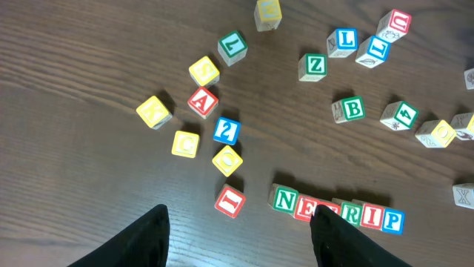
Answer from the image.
gripper opening for the yellow-faced block near (227,160): 2.9 cm.
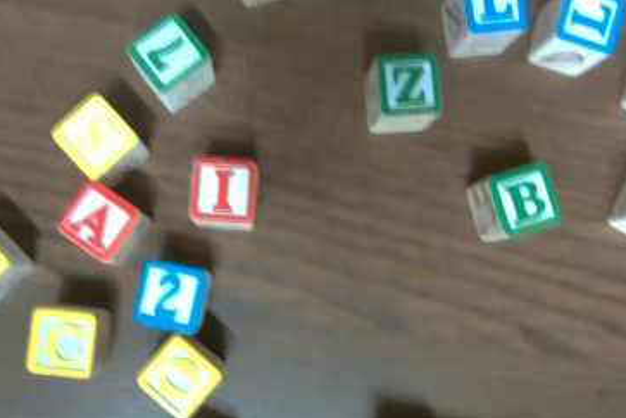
gripper opening for the yellow block near (95,139): 3.0 cm.
